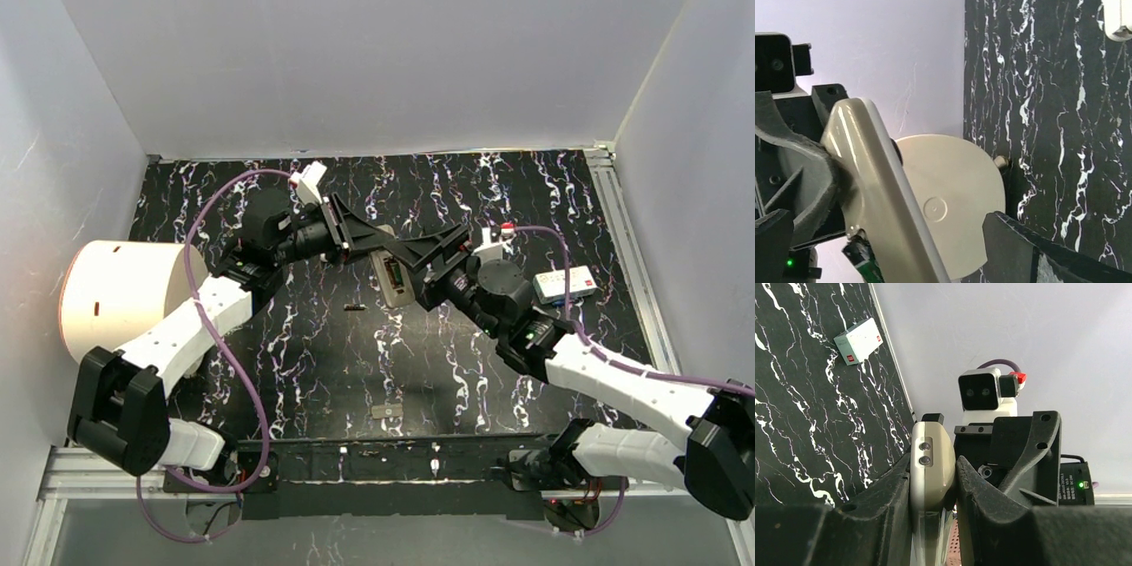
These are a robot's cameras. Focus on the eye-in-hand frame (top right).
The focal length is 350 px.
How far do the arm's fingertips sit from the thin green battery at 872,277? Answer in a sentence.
The gap is 2.6 cm.
